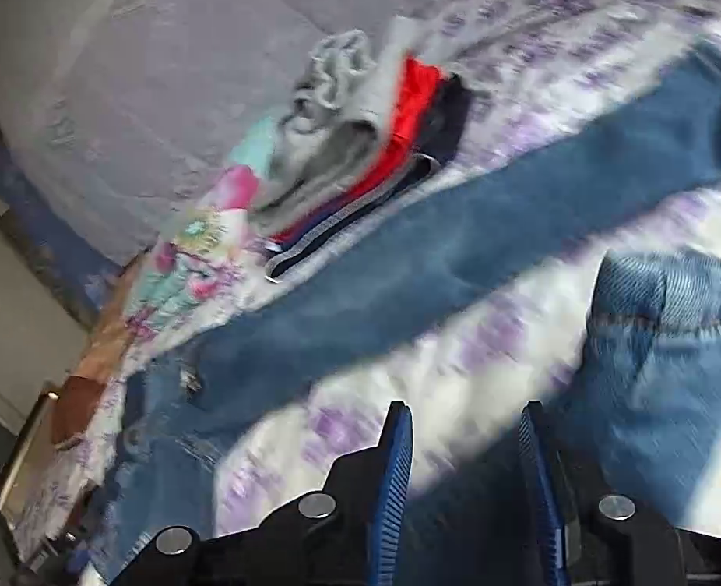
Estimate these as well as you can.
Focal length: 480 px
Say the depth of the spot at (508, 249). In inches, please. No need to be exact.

about 10 inches

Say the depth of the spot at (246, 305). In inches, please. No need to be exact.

about 23 inches

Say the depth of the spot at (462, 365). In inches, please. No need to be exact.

about 9 inches

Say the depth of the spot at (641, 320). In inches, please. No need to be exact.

about 4 inches

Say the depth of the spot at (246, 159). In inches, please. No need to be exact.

about 32 inches

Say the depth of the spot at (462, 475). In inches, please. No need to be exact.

about 7 inches

